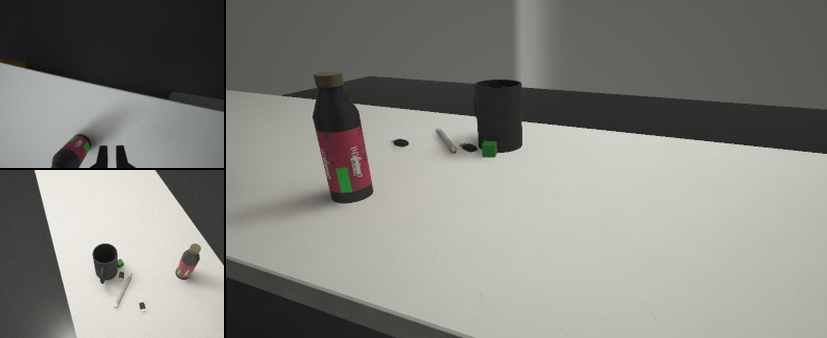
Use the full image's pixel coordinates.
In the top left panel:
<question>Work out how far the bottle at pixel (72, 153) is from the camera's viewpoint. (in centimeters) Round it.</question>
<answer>Depth: 25 cm.</answer>
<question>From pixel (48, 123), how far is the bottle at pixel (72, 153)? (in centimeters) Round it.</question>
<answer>I'd say 14 cm.</answer>
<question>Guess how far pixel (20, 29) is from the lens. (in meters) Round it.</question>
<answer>Pixel (20, 29) sits about 1.26 m away.</answer>
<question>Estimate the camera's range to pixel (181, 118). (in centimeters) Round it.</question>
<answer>33 cm.</answer>
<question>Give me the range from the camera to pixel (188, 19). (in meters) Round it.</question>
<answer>1.11 m from the camera.</answer>
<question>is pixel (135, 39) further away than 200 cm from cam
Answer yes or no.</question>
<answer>no</answer>
